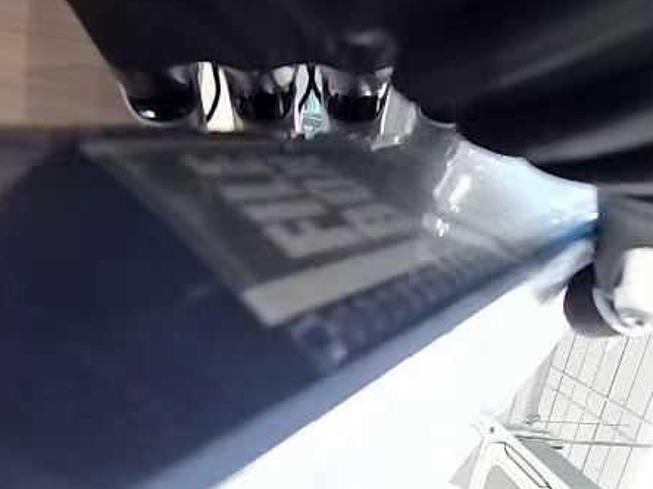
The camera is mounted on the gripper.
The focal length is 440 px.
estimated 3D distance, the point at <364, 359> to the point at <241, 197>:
45 millimetres
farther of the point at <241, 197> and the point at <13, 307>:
the point at <241, 197>
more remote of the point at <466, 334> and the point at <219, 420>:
the point at <466, 334>
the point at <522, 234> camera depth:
109 millimetres
